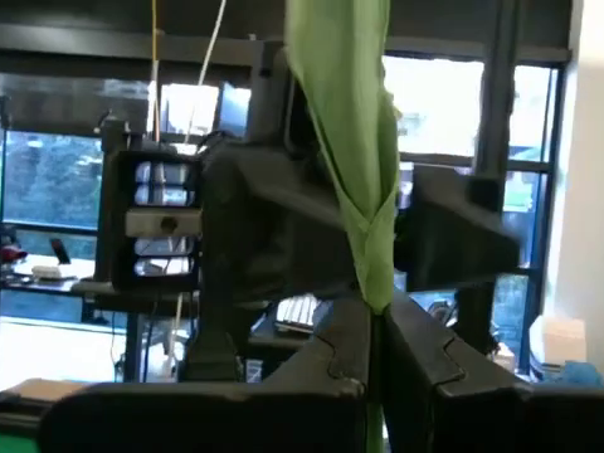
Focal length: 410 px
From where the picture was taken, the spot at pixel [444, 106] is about 3.092 meters away.
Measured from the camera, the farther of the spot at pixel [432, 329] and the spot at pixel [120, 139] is the spot at pixel [120, 139].
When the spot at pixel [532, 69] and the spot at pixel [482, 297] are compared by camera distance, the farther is the spot at pixel [532, 69].
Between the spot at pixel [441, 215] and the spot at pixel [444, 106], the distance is 3.250 meters.
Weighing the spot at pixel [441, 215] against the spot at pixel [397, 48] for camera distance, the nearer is the spot at pixel [441, 215].
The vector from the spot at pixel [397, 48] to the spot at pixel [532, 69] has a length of 1.078 meters.
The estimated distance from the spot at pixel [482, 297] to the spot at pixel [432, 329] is 0.476 meters.
